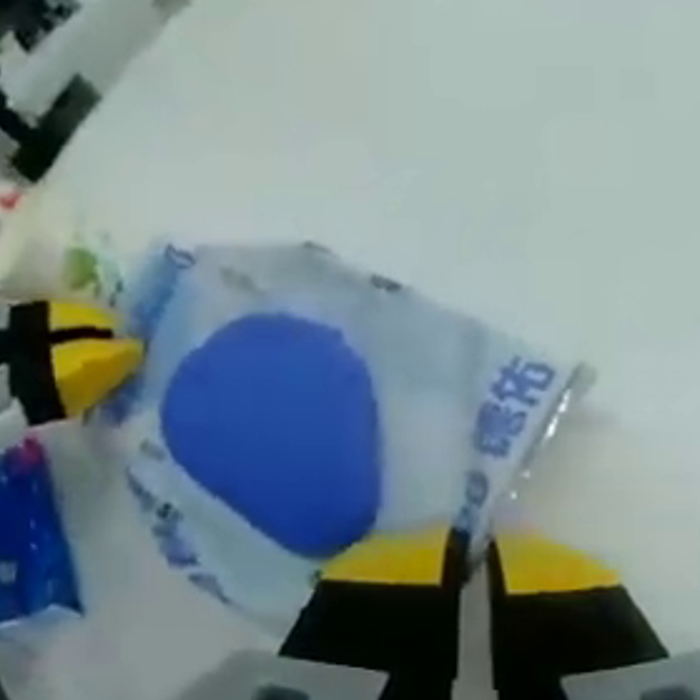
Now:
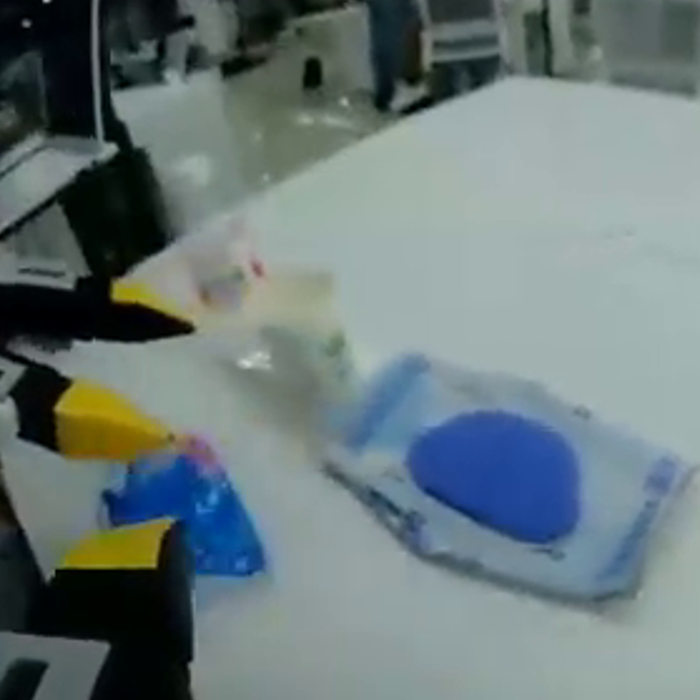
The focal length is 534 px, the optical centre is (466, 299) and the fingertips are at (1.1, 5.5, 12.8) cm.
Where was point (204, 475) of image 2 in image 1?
[23, 478]
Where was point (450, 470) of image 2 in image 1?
[202, 430]
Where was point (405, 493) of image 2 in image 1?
[161, 475]
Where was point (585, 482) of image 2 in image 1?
[387, 431]
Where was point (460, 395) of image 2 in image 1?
[235, 292]
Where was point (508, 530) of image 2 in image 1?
[275, 532]
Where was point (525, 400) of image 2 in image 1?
[306, 281]
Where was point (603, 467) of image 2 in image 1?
[414, 396]
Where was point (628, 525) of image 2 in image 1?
[453, 514]
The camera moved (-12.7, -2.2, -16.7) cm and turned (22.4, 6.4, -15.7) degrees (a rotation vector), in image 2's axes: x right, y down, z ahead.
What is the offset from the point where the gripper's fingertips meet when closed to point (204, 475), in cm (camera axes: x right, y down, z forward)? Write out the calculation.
In image 1: (23, 478)
Lens distortion: too large to triangulate
Depth by eye ≈ 31.1 cm
Right of the camera ≈ -17.5 cm
Down from the camera ≈ 11.8 cm
From the fingertips = (right, down, depth) - fingertips = (-17.5, 11.8, 31.1) - (1.1, 5.5, 12.8) = (-18.6, 6.3, 18.3) cm
Would closing now pinch that exact spot? no
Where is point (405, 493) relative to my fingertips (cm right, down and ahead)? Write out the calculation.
In image 1: (161, 475)
Lens distortion: too large to triangulate
Depth by eye ≈ 30.0 cm
Right of the camera ≈ -3.6 cm
Down from the camera ≈ 11.5 cm
From the fingertips = (right, down, depth) - fingertips = (-3.6, 11.5, 30.0) - (1.1, 5.5, 12.8) = (-4.7, 6.0, 17.2) cm
Would closing now pinch that exact spot? no
